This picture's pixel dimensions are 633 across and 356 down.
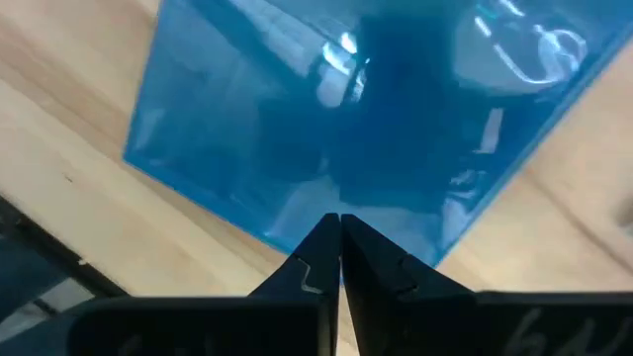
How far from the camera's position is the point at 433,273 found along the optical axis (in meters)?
0.065

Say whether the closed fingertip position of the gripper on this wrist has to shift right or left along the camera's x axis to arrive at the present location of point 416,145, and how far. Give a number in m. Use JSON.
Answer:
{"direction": "right", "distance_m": 0.027}

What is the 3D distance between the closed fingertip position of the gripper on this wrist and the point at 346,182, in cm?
2.6

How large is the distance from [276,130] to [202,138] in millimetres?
35

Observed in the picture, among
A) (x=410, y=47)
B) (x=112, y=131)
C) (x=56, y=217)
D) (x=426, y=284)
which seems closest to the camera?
(x=426, y=284)

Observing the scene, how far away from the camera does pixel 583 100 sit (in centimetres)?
10.2

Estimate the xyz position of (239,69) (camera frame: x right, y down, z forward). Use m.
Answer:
(-0.029, -0.042, 0.125)

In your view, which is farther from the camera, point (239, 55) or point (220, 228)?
point (220, 228)

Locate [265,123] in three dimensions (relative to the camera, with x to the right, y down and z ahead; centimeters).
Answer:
(-2.0, -2.2, 13.0)

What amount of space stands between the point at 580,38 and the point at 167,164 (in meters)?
0.162

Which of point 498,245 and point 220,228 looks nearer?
point 498,245

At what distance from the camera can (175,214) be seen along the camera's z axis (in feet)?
0.514

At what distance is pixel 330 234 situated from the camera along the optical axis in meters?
0.087

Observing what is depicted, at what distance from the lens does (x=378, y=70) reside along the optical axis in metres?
0.114

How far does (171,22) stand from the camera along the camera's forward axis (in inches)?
4.94

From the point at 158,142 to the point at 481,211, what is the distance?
139 mm

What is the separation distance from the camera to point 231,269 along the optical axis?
0.525 ft

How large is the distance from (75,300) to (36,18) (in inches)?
6.29

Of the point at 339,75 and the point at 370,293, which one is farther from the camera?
the point at 339,75

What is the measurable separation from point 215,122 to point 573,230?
0.144 metres

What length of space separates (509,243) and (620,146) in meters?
0.047

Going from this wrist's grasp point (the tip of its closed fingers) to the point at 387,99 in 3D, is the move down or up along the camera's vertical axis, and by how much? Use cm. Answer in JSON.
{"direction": "up", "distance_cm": 4.6}

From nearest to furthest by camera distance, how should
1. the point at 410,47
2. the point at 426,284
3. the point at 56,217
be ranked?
the point at 426,284 → the point at 410,47 → the point at 56,217

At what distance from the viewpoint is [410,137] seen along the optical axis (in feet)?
0.391

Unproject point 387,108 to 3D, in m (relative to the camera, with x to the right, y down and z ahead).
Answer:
(0.026, -0.025, 0.118)

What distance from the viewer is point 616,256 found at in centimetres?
11.5

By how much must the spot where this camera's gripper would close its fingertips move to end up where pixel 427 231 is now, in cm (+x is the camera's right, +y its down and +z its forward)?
(3.5, 0.4, 2.0)
